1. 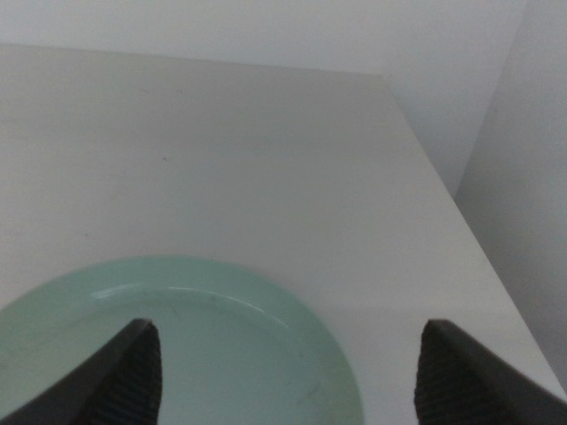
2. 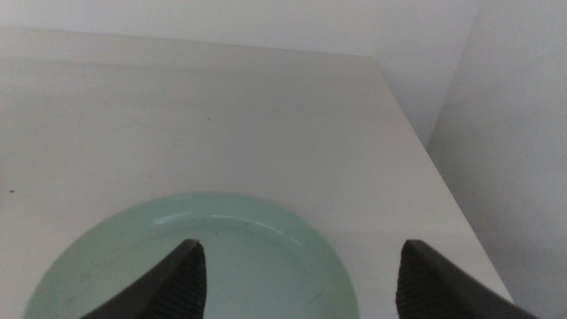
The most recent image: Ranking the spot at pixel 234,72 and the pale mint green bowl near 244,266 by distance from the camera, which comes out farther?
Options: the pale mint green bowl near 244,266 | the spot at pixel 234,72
the spot at pixel 234,72

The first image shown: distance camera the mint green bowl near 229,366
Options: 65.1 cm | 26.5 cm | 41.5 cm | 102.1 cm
26.5 cm

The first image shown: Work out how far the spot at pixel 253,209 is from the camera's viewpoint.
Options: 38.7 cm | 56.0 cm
38.7 cm

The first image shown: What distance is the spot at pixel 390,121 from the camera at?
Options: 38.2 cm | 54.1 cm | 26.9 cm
54.1 cm

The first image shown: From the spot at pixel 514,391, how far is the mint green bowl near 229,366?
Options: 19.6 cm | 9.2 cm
19.6 cm

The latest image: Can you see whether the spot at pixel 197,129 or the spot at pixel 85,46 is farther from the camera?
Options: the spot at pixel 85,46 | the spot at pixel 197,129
the spot at pixel 85,46

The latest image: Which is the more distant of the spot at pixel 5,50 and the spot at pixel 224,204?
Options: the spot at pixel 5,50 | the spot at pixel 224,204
the spot at pixel 5,50

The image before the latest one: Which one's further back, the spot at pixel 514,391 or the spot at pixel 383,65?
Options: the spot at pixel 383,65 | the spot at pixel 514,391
the spot at pixel 383,65

